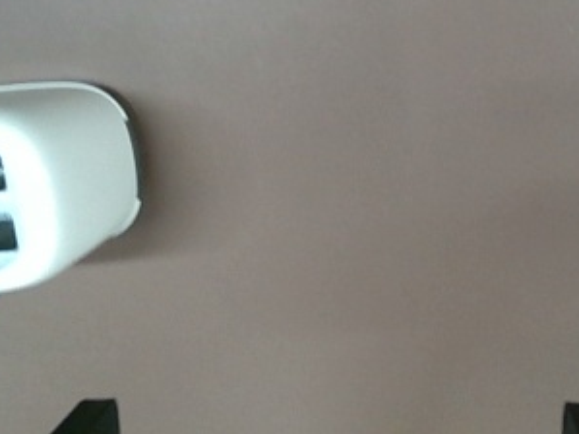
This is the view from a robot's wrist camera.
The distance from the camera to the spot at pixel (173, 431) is 0.73 meters.
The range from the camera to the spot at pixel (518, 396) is 0.67 meters.
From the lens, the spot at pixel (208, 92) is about 0.64 meters away.
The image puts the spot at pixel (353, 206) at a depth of 0.65 meters.
